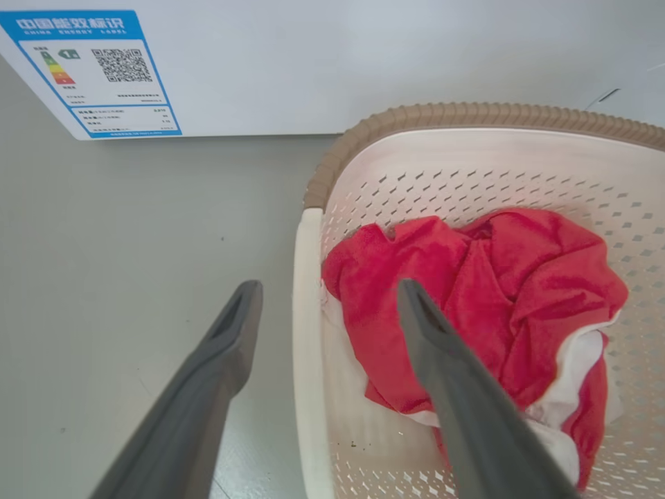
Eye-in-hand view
1. Let me know whether the spot at pixel (243, 107) is farther from the camera than 10 cm. (yes/no)
yes
2. From this vantage point, how far off is the spot at pixel (476, 329), in cm? Round it.
The spot at pixel (476, 329) is at a depth of 24 cm.
3. how far away is the spot at pixel (317, 73) from the spot at pixel (431, 454)
Measure in cm. Round it.
Straight-line distance, the spot at pixel (431, 454) to the spot at pixel (317, 73): 28 cm.
4. How much distance separates the camera from the spot at pixel (317, 73), in cm? Round it.
In camera coordinates, the spot at pixel (317, 73) has a depth of 23 cm.
5. the depth at the spot at pixel (662, 53), in cm? Round it.
The distance from the camera to the spot at pixel (662, 53) is 20 cm.
